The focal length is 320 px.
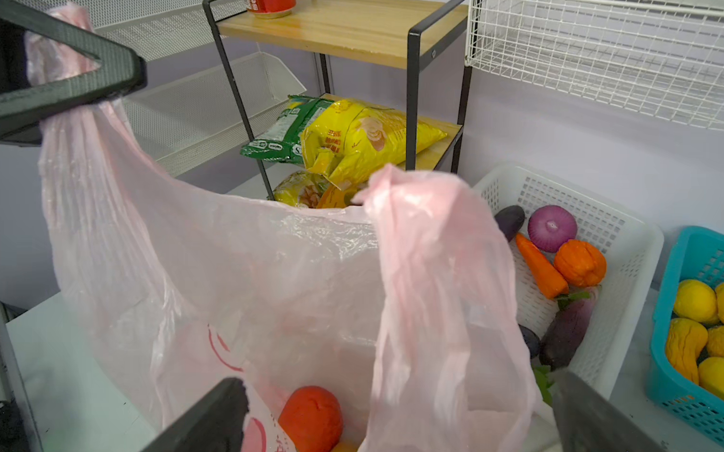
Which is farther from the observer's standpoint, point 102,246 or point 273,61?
point 273,61

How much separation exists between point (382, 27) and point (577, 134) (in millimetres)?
354

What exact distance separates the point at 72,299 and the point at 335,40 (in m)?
0.299

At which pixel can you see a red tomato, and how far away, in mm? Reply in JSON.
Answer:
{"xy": [311, 417], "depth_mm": 335}

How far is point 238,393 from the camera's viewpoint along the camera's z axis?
0.099 m

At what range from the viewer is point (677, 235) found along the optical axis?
455 mm

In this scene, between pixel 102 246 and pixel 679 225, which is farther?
pixel 679 225

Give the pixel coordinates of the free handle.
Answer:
(428,226)

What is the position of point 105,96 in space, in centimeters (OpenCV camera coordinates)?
(-13.1, -6.3, 17.7)

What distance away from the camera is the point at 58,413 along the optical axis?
47.8cm

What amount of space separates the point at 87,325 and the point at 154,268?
5.1cm

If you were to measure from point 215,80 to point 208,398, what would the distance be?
0.672 metres

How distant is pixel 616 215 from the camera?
46.8 centimetres

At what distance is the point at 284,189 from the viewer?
24.59 inches

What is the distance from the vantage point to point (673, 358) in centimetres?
37.7

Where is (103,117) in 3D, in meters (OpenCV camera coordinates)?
(-0.137, -0.055, 0.183)

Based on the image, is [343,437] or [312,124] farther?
[312,124]

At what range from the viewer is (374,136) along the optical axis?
1.286ft

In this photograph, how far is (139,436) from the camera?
1.464ft
